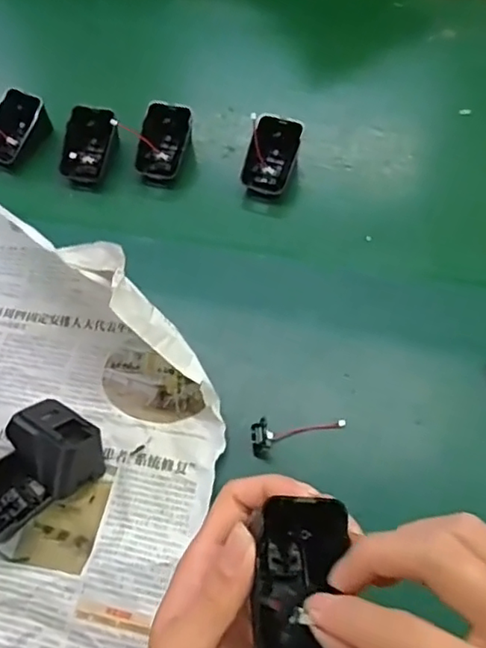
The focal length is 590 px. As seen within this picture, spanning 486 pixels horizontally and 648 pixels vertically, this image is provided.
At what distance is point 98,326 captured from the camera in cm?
46.7

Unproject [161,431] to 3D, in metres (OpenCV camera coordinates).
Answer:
(-0.058, 0.077, 0.431)

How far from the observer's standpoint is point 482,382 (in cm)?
44.2

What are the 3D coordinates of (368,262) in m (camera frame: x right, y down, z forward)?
(0.106, -0.052, 0.496)

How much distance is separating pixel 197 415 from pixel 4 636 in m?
0.179

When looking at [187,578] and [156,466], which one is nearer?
[187,578]

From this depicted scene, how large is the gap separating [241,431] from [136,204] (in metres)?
0.238

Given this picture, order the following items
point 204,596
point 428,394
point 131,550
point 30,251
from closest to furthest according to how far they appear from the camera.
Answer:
1. point 204,596
2. point 131,550
3. point 428,394
4. point 30,251

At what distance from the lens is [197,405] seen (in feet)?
1.427

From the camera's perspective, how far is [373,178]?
53.2 cm

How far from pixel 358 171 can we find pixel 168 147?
0.587 feet

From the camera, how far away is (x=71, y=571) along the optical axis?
1.297 feet

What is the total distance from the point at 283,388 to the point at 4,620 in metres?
0.235

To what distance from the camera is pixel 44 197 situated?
54.0cm

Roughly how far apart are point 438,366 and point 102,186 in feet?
1.105

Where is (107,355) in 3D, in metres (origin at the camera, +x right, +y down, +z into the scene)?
(-0.104, 0.024, 0.458)

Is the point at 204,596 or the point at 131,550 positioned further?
the point at 131,550

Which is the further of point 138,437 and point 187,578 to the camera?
point 138,437

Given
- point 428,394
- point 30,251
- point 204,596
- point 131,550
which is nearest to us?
point 204,596

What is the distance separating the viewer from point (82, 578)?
0.388 metres

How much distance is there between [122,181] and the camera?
0.549m

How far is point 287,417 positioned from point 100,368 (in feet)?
0.483

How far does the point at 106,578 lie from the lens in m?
0.388
